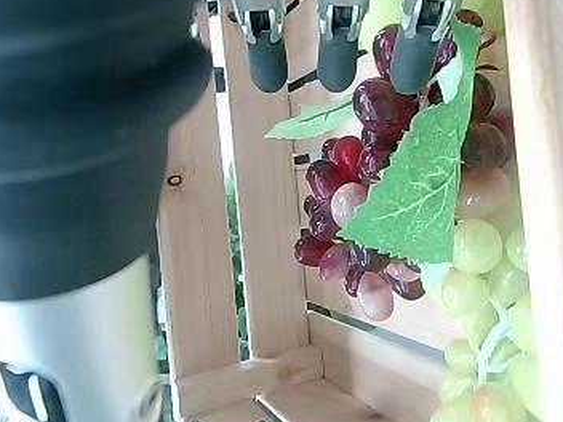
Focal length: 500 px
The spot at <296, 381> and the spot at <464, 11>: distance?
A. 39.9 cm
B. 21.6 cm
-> A.
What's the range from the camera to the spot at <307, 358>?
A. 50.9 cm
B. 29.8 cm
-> A.
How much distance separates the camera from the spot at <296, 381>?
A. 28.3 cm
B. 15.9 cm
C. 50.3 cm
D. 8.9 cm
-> C.
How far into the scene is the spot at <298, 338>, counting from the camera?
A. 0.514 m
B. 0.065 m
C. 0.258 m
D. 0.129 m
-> A.
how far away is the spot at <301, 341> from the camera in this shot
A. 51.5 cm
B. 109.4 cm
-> A.
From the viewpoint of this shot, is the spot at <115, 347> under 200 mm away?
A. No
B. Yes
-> B.
